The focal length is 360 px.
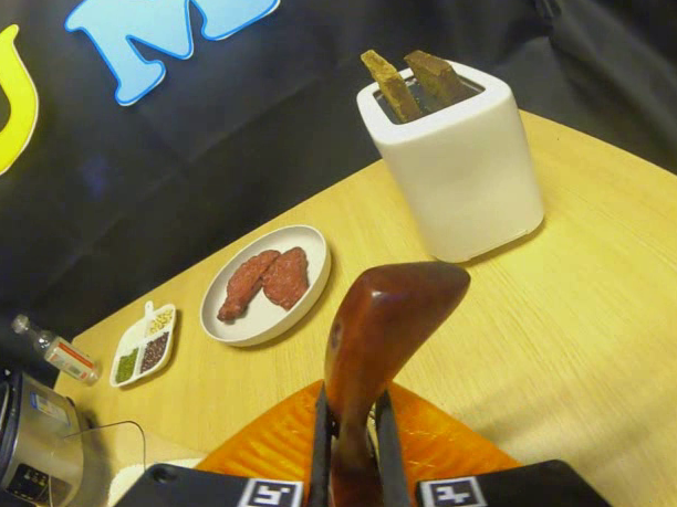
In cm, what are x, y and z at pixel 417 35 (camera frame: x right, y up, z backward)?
(14.5, 46.2, -53.6)

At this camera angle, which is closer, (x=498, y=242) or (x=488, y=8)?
(x=498, y=242)

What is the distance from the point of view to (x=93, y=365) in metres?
0.522

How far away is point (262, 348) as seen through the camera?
0.381 meters

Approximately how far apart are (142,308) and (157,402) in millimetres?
306

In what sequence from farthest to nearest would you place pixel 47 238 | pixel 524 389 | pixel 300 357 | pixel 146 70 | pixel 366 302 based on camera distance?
pixel 47 238 → pixel 146 70 → pixel 300 357 → pixel 524 389 → pixel 366 302

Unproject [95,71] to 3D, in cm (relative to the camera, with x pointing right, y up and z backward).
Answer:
(-46.7, 38.1, -46.6)

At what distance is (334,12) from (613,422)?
2.368 ft

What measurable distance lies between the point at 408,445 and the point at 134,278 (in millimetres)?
791

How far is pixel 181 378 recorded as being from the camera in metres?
0.410

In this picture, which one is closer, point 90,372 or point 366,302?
point 366,302

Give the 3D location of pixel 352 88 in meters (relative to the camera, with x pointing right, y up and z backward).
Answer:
(0.023, 0.338, -0.580)

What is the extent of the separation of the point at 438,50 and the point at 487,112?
487 millimetres

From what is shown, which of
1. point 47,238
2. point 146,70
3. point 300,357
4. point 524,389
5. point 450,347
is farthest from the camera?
point 47,238

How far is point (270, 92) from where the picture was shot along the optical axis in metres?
0.560

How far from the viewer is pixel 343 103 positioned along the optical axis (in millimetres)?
593

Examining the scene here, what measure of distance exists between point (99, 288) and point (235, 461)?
831 mm

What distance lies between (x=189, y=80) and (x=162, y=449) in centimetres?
64.5

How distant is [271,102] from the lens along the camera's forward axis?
57.2 centimetres

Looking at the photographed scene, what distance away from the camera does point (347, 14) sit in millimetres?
497

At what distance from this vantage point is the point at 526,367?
21.7 centimetres

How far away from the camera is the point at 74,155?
544 millimetres

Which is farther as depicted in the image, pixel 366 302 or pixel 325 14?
pixel 325 14
